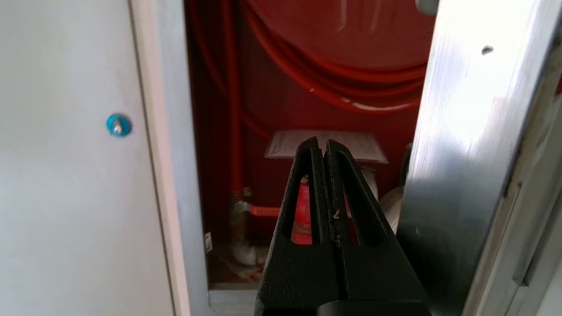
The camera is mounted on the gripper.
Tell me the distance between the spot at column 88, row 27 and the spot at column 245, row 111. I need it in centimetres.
34.3 cm
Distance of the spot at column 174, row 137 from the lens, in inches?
19.4 in
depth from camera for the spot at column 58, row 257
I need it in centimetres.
84.7 cm
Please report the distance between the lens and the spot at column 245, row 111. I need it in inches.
25.4 in
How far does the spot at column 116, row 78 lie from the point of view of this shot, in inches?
26.6 in
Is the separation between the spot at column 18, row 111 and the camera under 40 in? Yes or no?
Yes
